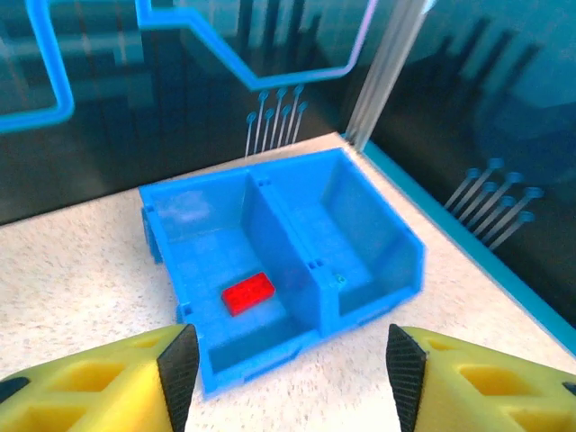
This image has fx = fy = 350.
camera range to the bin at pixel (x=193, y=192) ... 17.8 inches
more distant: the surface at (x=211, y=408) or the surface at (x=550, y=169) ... The surface at (x=550, y=169)
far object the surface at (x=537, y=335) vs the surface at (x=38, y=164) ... The surface at (x=537, y=335)
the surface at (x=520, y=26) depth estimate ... 19.5 inches
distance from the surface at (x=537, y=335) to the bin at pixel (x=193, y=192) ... 21.8 inches
